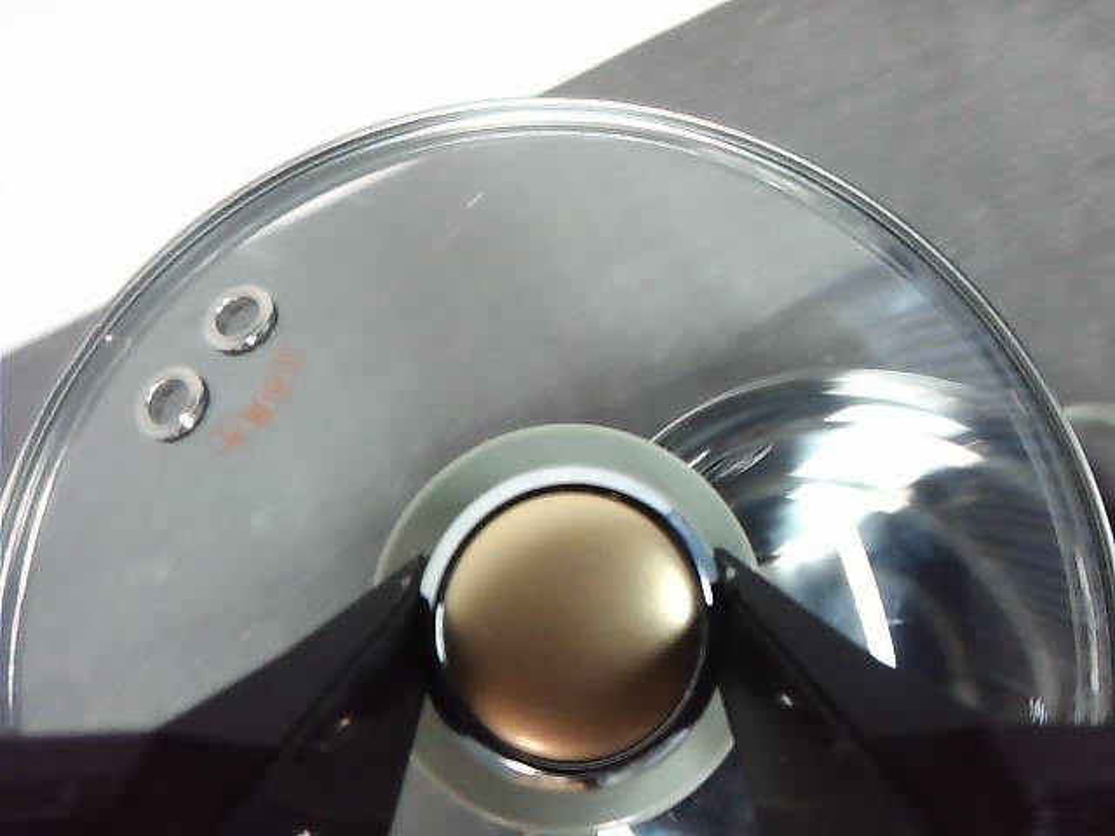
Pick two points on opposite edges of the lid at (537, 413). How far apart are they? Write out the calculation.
Physical size ~ 21.9 cm
Opposite edges: (41, 418), (1055, 408)
Size in the image = sqrt((1055 - 41)**2 + (418 - 408)**2) = 1014 px
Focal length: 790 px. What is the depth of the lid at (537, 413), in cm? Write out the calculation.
Depth = focal length * physical size / size in the image = 790 * 21.9 / 1014 = 17.1 cm
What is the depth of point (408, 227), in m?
0.193
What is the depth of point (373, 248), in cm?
19.2
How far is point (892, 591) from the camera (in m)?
0.174
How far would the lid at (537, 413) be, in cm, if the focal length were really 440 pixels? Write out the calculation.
Depth = focal length * physical size / size in the image = 440 * 21.9 / 1014 = 9.5 cm
